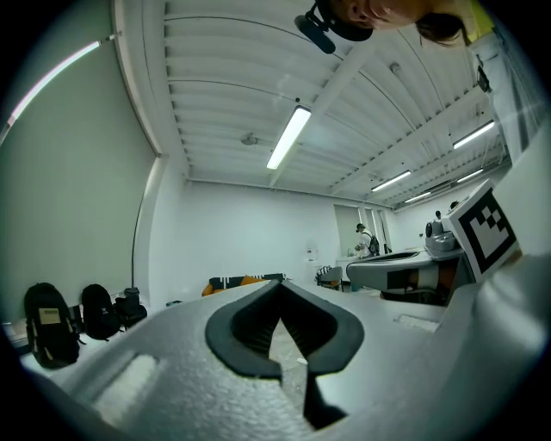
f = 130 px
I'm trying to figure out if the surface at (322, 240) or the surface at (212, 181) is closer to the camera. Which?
The surface at (212, 181).
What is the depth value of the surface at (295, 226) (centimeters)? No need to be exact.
About 320 centimeters.
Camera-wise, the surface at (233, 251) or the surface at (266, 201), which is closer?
The surface at (233, 251).
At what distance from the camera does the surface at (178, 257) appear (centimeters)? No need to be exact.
About 214 centimeters.
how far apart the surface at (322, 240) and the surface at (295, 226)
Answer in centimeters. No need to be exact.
About 88 centimeters.
